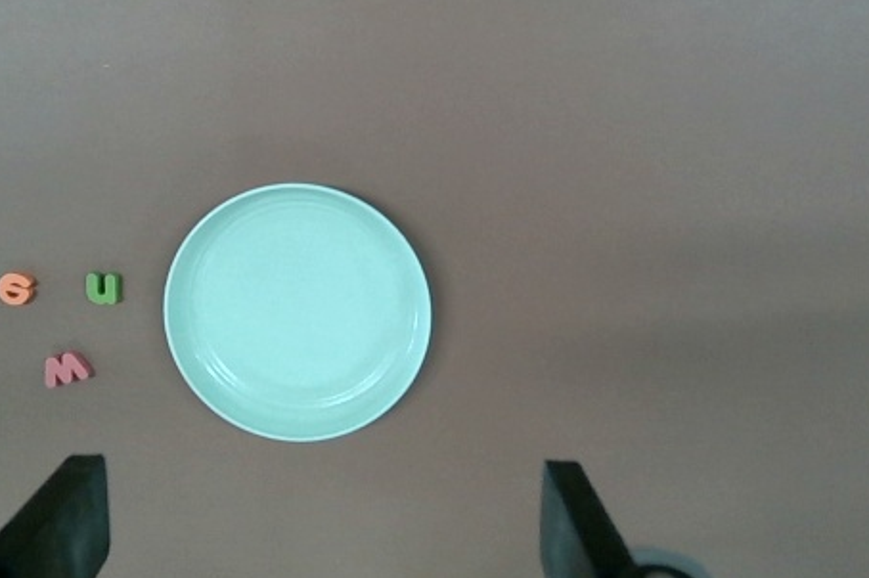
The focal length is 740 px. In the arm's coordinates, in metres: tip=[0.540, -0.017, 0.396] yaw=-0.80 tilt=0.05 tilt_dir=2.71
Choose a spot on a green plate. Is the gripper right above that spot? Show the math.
Green plate: at (301, 312)
Spot straight below the gripper: (383, 221)
Error right in the picture ≈ -0.064 m
Error up in the picture ≈ -0.074 m
Picture right, in the arm's axes = (cos(yaw), sin(yaw)) = (cos(-0.80), sin(-0.80)) = (0.697, -0.717)
Picture up, in the arm's axes = (-sin(yaw), cos(yaw)) = (0.717, 0.697)
Move = error right × picture right + error up × picture up = -0.064 × (0.697, -0.717) + (-0.074) × (0.717, 0.697) = (-0.098, -0.006) m
Goal = tip + move = (0.540, -0.017) + (-0.098, -0.006) = (0.442, -0.023) m
Distance to move = √((-0.098)² + (-0.006)²) = 0.098 m
Lined up (within 0.02 m)? 0.098 ≥ 0.02, so no
